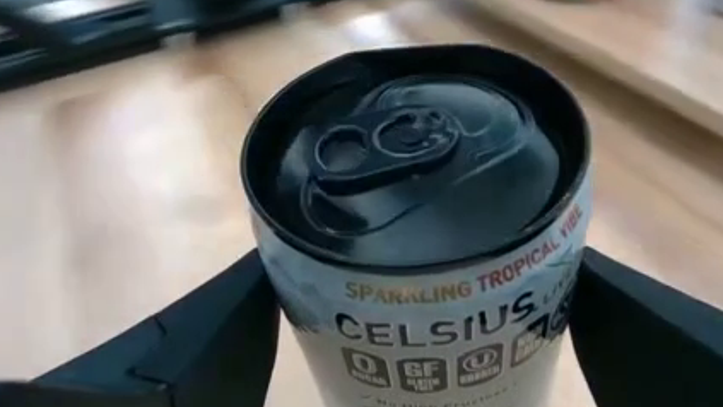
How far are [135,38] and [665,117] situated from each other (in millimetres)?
417

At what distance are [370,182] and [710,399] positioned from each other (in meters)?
0.050

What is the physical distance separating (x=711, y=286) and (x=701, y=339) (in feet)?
0.745

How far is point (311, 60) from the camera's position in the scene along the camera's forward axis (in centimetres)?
44.8

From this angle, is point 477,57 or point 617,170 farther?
point 617,170

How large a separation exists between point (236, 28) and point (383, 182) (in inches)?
17.96

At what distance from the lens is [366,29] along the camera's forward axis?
48.1 cm

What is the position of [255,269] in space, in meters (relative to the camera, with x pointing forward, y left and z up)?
(0.094, 0.018, -0.011)

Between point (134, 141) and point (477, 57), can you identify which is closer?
point (477, 57)

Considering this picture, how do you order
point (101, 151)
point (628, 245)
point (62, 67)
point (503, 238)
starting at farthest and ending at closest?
point (62, 67) → point (101, 151) → point (628, 245) → point (503, 238)

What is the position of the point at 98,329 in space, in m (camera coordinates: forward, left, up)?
(0.266, 0.124, -0.059)

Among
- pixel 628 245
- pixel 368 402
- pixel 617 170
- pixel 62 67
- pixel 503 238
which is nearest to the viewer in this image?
pixel 503 238

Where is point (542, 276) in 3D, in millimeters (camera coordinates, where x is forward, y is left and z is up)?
(77, -25, -10)

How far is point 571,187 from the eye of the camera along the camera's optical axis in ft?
0.247

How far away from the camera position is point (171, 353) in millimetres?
66

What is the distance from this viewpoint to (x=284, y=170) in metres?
0.088

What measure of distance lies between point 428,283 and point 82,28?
479 mm

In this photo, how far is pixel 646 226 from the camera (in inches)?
11.27

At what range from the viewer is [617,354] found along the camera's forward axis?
0.086m

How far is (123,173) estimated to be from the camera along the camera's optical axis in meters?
0.353

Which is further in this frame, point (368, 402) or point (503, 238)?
point (368, 402)

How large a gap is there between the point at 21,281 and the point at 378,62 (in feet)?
0.893

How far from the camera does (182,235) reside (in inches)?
12.15
